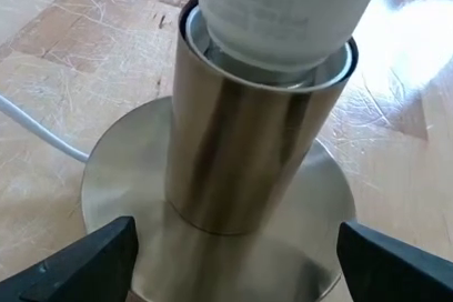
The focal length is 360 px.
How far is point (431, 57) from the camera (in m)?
0.227
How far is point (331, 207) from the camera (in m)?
0.137
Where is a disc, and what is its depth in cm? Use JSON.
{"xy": [223, 288], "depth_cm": 11.3}
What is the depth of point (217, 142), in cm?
9.3
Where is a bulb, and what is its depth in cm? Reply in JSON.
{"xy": [282, 16], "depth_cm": 6.7}
